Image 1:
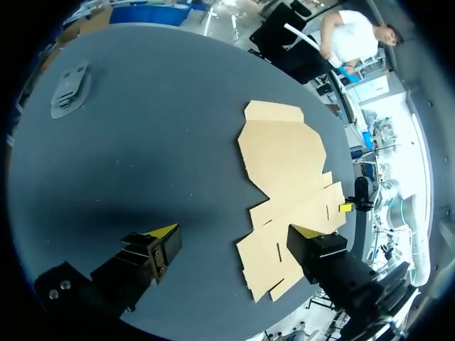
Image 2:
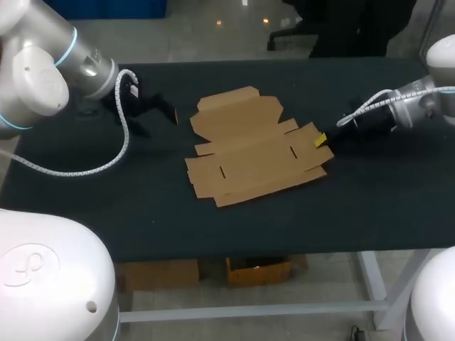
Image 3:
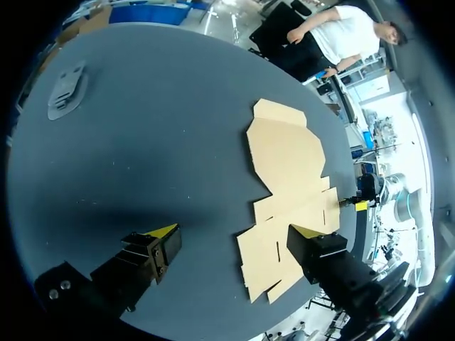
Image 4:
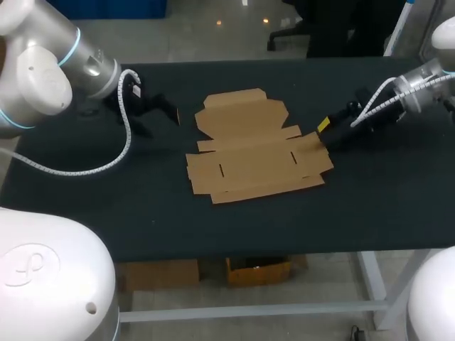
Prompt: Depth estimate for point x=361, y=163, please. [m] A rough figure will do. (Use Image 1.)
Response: The camera is 2.90 m from point x=361, y=163.

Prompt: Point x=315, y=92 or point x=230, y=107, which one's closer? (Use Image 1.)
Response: Point x=230, y=107 is nearer the lens.

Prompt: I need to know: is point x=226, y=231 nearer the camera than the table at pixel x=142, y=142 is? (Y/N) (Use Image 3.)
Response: N

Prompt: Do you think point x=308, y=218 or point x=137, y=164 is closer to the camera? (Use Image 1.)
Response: Going with point x=137, y=164.

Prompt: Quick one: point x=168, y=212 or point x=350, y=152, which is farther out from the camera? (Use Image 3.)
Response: Point x=350, y=152 sits farther back.

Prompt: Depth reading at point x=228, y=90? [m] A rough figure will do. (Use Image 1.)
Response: Estimated at 0.24 m.

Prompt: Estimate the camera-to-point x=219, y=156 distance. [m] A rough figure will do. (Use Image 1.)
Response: Looks like 0.21 m.

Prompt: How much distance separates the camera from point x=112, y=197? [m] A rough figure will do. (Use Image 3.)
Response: That's 0.13 m.

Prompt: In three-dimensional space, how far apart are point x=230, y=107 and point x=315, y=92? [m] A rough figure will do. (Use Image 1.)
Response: About 3.22 m apart.

